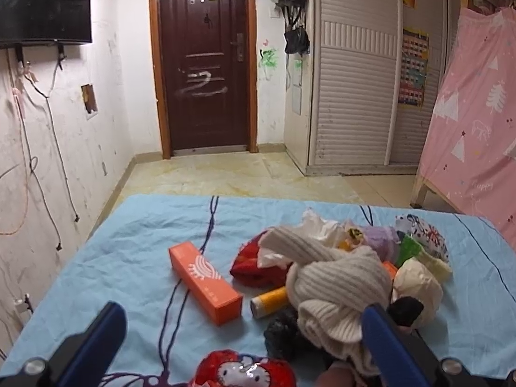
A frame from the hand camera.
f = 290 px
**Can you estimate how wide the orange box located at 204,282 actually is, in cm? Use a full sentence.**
The width across the orange box located at 204,282 works out to 2.9 cm.

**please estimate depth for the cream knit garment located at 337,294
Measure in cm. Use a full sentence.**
From where the picture was taken, the cream knit garment located at 337,294 is about 16.2 cm away.

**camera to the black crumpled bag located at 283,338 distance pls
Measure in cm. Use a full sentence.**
The black crumpled bag located at 283,338 sits 19.0 cm from the camera.

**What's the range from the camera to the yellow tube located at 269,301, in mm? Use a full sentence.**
The yellow tube located at 269,301 has a depth from the camera of 226 mm.

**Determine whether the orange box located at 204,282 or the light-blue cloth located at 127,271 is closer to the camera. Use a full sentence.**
Looking at the orange box located at 204,282 and the light-blue cloth located at 127,271, what sits nearer the lens is the orange box.

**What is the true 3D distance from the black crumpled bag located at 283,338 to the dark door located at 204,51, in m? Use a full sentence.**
The actual distance between the black crumpled bag located at 283,338 and the dark door located at 204,51 is close to 2.575 m.

